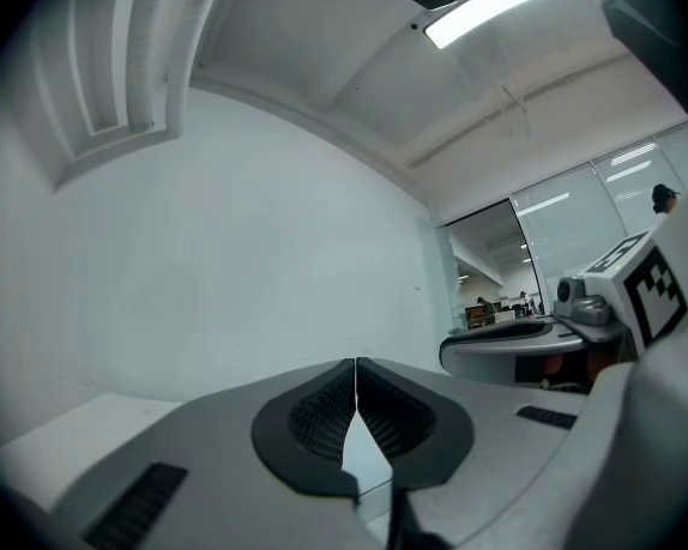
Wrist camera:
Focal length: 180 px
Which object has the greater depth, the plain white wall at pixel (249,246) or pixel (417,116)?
Pixel (417,116) is farther.

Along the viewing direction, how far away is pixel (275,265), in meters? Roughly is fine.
0.80 m or so.

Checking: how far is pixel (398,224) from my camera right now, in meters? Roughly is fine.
Pixel (398,224) sits about 1.45 m away.

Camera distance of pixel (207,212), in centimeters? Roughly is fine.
66 cm from the camera.

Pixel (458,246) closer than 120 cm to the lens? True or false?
false

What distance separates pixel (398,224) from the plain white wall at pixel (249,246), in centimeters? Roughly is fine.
About 116 cm.

